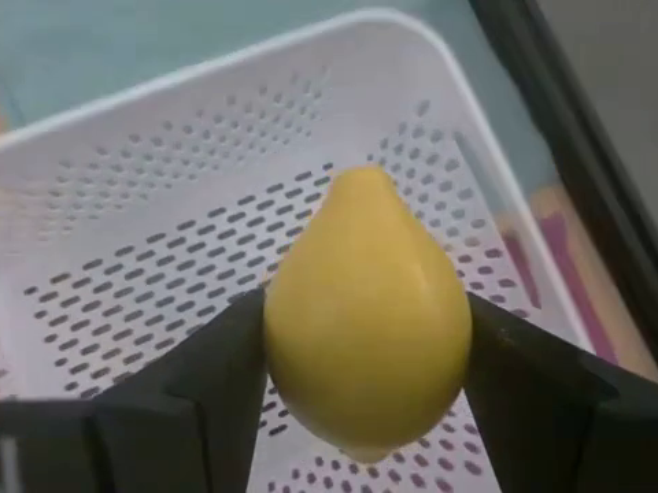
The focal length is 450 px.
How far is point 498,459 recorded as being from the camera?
3.20 inches

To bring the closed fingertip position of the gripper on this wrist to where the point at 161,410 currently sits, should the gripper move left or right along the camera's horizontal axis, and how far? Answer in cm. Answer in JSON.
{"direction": "left", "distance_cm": 2.7}

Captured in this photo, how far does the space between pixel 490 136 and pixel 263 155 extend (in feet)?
0.322

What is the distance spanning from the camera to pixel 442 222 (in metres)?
0.181

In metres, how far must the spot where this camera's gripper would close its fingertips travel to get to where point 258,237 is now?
0.104

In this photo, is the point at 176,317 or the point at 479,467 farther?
the point at 176,317

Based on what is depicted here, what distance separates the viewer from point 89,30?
0.653ft

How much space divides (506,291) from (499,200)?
0.036m

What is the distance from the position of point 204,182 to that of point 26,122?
0.273 feet

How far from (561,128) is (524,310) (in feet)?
0.389

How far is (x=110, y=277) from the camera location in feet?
0.626

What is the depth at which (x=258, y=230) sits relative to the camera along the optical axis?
204 mm

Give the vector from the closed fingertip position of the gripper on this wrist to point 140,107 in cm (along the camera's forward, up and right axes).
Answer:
(1.6, 5.8, -6.0)

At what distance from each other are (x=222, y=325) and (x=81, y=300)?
13.5cm

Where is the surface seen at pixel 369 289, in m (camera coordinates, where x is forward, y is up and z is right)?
(0.083, -0.008, 0.007)

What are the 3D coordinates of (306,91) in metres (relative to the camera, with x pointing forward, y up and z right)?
(0.163, 0.057, -0.008)

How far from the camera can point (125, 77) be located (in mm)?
200

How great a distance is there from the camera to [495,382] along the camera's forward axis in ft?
0.265

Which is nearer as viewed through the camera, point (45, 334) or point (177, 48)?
point (45, 334)

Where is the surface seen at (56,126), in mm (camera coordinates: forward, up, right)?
(116, 32, -73)

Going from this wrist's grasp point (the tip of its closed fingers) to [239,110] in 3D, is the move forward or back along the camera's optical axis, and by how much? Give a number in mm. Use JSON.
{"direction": "forward", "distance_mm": 44}

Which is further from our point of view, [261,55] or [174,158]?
[174,158]

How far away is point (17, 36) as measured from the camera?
19.2cm

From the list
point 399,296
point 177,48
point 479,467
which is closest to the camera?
point 399,296

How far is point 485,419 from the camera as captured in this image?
8.5 centimetres

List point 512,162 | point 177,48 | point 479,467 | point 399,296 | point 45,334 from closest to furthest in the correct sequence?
point 399,296
point 479,467
point 45,334
point 177,48
point 512,162

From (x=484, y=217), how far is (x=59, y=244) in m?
0.170
